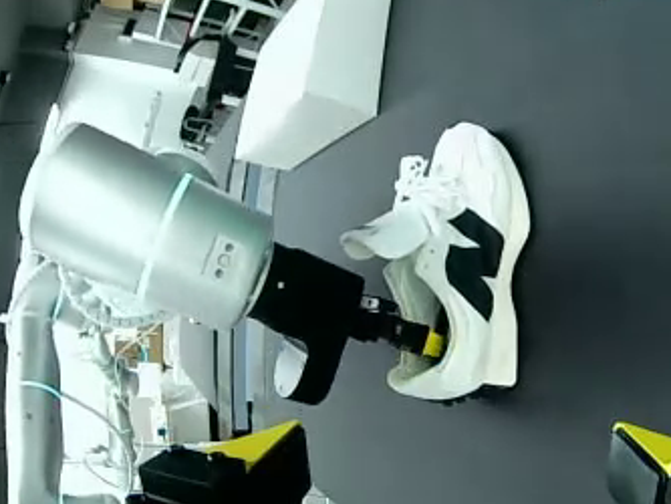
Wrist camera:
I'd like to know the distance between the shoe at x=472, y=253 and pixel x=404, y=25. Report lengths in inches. 19.4 inches
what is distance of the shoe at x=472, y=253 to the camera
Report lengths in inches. 14.7 inches
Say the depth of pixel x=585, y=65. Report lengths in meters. 0.343 meters
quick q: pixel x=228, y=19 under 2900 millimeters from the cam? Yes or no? No
